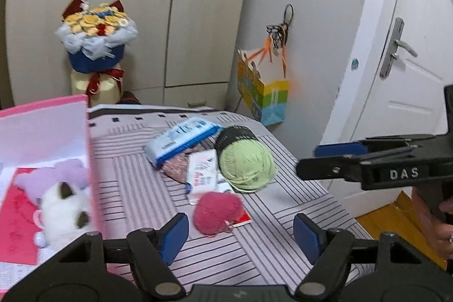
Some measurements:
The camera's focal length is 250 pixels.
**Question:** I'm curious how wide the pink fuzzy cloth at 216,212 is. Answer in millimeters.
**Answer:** Around 61 mm across.

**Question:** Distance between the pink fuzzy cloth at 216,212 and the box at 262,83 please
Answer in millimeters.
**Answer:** Close to 592 mm.

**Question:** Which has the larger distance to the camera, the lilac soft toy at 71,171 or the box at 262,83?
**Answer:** The box is the more distant one.

